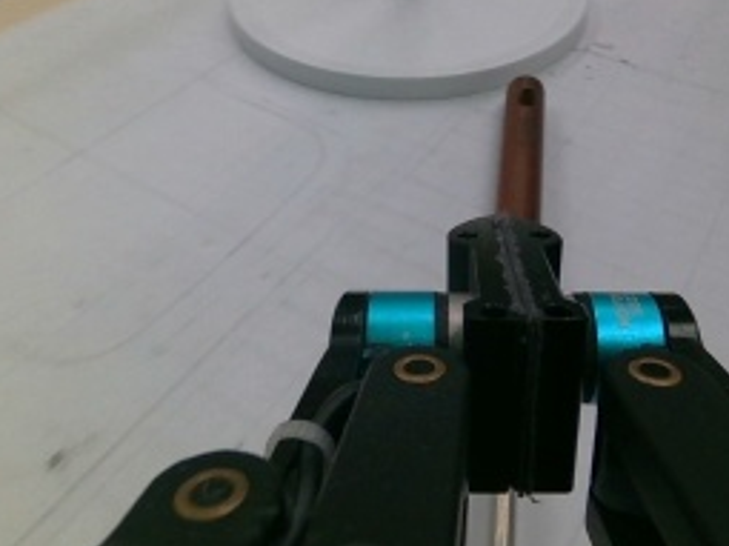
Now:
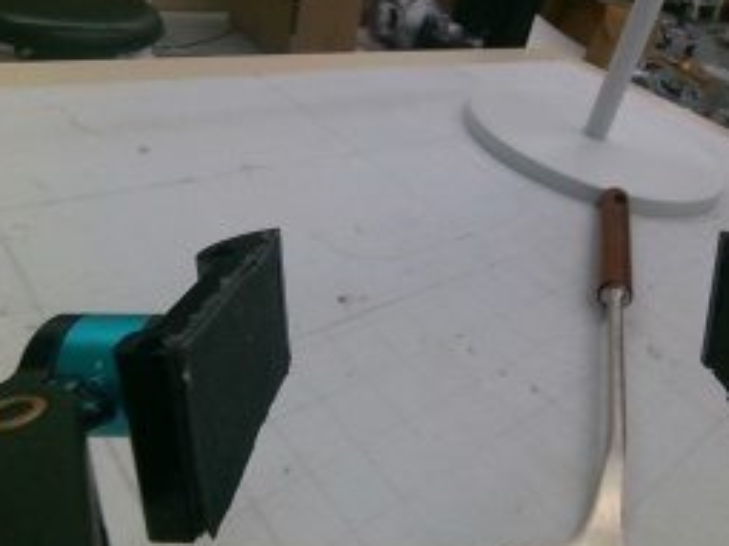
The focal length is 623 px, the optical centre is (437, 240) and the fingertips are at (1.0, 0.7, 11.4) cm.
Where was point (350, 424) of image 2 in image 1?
out of view
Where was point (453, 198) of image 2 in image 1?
[221, 178]
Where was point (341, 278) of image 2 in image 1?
[55, 417]
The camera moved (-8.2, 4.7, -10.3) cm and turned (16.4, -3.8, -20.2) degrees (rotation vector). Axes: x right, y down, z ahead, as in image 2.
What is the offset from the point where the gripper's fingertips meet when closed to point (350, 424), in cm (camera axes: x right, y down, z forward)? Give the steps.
Same point in image 1: out of view, so can't triangulate
Depth ≈ 21.6 cm
Right of the camera = (x − centre x) × depth / focal length = (350 − 437) × 21.6 / 623 = -3.0 cm
Down from the camera = (y − centre y) × depth / focal length = (424 − 240) × 21.6 / 623 = 6.4 cm
Offset = (right, down, depth) − fingertips = (-3.0, 6.4, 21.6) − (1.0, 0.7, 11.4) = (-4.0, 5.7, 10.2) cm
Would closing now pinch that exact spot? no
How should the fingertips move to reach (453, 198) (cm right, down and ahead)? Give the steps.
Same point in image 1: (221, 178)
Lens distortion: small
Without the rotation = (221, 178) rotated by (-16.4, 3.8, 20.2) degrees = (269, 291)
Parallax in x = 269 − 453 = -184 px
Pixels from centre = 269 − 437 = -168 px
Depth = (focal length × move right − pixels from centre × move ahead) / parallax = (623 × (-8.2) − (-168) × (-10.3)) / (-184) = (-5108.6 − 1730.4) / (-184) = -6839 / (-184) = 37.2 cm
Right of the camera = (x − centre x) × depth / focal length = (453 − 437) × 37.2 / 623 = 1.0 cm
Down from the camera = (y − centre y) × depth / focal length = (198 − 240) × 37.2 / 623 = -2.5 cm
Offset = (right, down, depth) − fingertips = (1.0, -2.5, 37.2) − (1.0, 0.7, 11.4) = (0.0, -3.2, 25.8) cm
Would closing now pinch that exact spot? no
